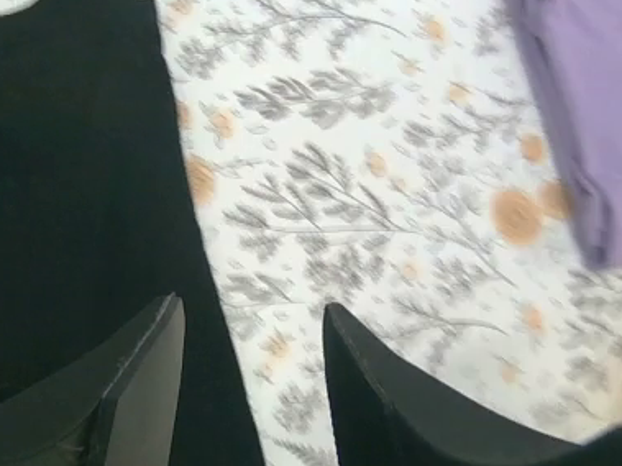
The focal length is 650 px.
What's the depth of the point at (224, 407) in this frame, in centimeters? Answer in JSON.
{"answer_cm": 31.7}

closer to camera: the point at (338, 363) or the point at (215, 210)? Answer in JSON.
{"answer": "point at (338, 363)"}

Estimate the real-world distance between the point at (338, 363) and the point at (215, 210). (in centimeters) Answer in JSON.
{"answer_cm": 24.0}

